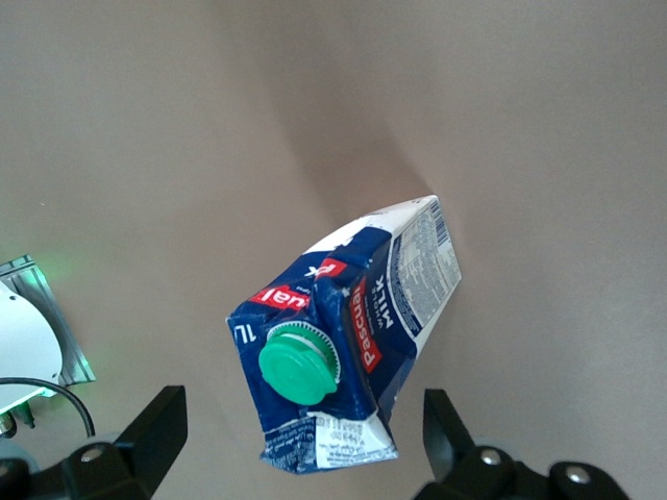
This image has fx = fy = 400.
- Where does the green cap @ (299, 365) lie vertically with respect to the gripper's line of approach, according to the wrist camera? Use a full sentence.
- For the arm to point straight at the green cap @ (299, 365), its up/down shift in the gripper's own frame is 2 centimeters up.
